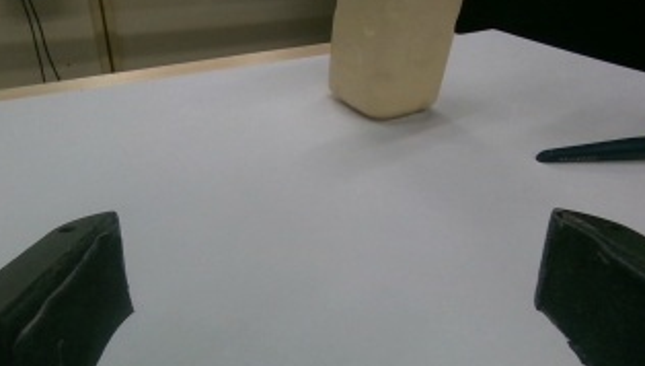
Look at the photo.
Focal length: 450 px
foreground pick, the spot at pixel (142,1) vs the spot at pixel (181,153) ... spot at pixel (181,153)
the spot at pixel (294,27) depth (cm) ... 180.6
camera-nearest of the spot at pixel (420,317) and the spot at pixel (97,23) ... spot at pixel (420,317)
